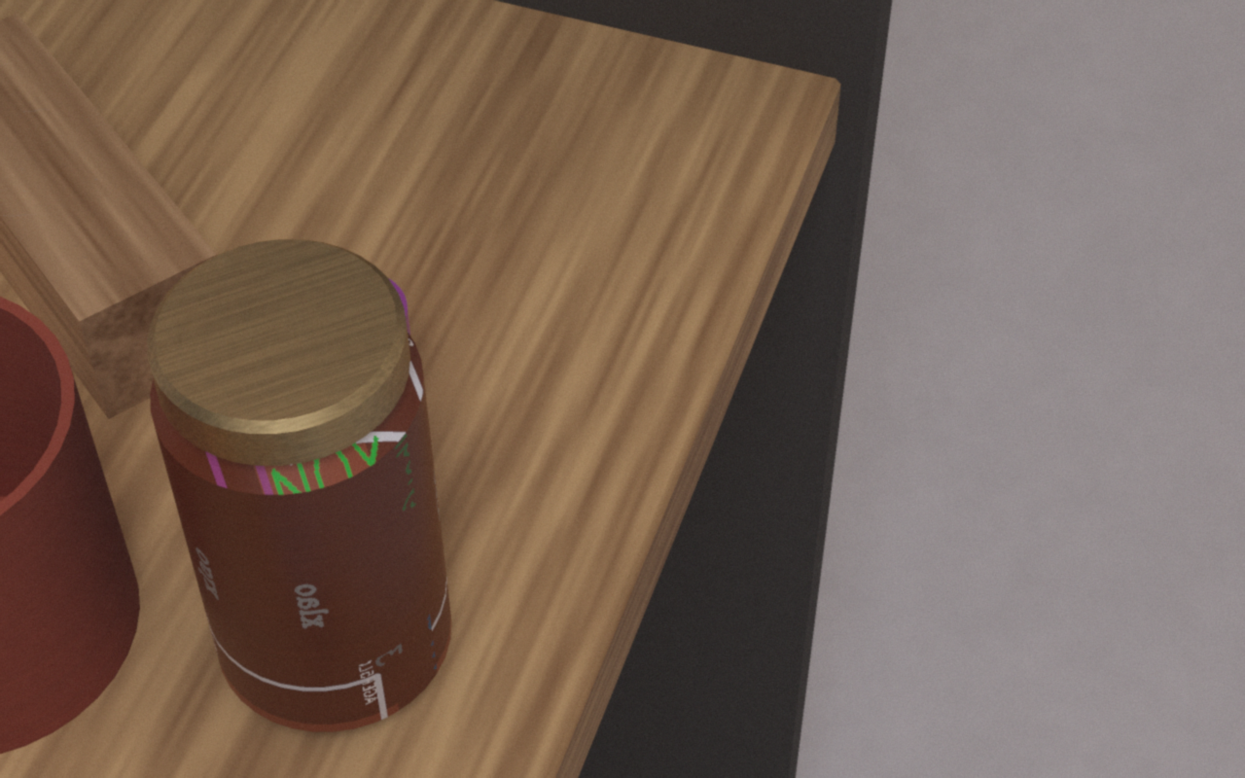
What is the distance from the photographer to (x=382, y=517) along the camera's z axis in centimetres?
47.8

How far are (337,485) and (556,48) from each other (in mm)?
283

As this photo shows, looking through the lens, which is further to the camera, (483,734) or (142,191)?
(142,191)

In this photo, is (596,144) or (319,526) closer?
(319,526)

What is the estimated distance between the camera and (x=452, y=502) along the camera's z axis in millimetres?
587

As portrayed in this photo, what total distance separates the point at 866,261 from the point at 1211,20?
0.403 m

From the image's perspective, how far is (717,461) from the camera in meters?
0.873

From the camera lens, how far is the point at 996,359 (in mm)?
1506

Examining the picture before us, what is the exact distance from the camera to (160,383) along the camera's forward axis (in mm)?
453

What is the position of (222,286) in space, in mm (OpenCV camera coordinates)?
(-88, -23, 469)

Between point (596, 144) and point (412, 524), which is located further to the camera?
point (596, 144)

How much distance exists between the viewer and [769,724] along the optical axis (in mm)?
1014

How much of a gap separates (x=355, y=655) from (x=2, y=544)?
0.086m

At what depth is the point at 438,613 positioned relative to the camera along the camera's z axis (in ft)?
1.741

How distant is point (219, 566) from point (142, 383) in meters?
0.132

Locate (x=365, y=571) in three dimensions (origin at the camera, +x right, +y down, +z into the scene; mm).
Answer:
(-59, 42, 488)

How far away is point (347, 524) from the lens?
0.472 meters

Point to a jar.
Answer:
[303,479]
